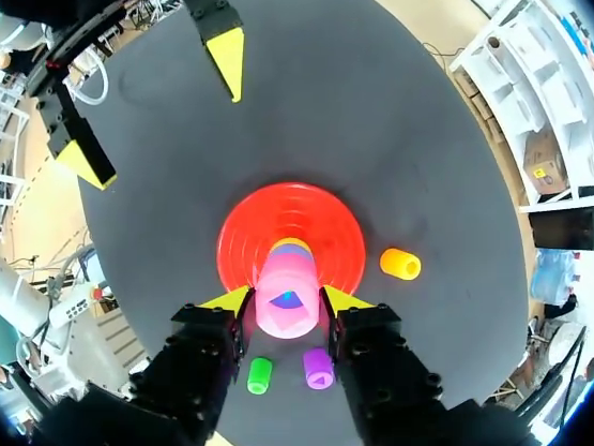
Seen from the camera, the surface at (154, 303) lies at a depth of 10.5 in.
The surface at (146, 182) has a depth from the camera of 10.4 in.
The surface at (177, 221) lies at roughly 10.5 in from the camera.
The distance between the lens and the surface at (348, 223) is 9.6 in.
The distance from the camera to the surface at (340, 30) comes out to 10.2 in.
